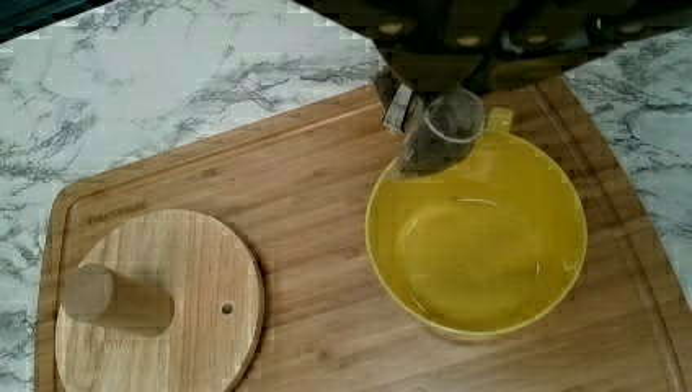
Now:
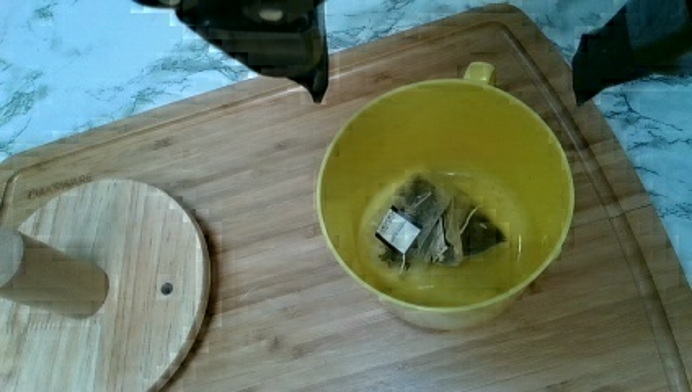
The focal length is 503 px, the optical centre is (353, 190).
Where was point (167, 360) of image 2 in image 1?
[231, 373]
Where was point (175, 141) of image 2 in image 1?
[222, 170]
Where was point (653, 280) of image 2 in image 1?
[654, 294]
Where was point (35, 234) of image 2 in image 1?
[102, 260]
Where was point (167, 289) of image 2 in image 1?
[227, 309]
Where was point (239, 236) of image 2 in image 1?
[285, 257]
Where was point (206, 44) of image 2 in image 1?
[244, 76]
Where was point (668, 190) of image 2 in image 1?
[667, 211]
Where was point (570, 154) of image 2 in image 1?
[579, 181]
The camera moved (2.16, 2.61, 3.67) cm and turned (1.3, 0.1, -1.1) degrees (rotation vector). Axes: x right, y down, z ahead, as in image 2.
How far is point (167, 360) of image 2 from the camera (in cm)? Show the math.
In image 1: (231, 373)
Lens distortion: small
With the camera's turn undone = (231, 373) rotated by (-1.3, -0.1, 1.1) degrees = (225, 384)
Shift in x = 225 - 167 = 58 px
Pixels from centre = 225 - 353 = -128 px
Depth = (focal length × move right - pixels from centre × move ahead) / shift = (503 × 2.16 - (-128) × 3.67) / 58 = (1086.48 - (-469.76)) / 58 = 1556.24 / 58 = 26.8 cm
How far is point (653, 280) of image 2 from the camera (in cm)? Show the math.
In image 1: (654, 294)
Lens distortion: small
With the camera's turn undone = (654, 294) rotated by (-1.3, -0.1, 1.1) degrees = (652, 312)
Shift in y = 312 - 280 = 32 px
Pixels from centre = 312 - 190 = 122 px
Depth = (focal length × move down - pixels from centre × move ahead) / shift = (503 × 2.61 - 122 × 3.67) / 32 = (1312.83 - 447.74) / 32 = 865.09 / 32 = 27.0 cm
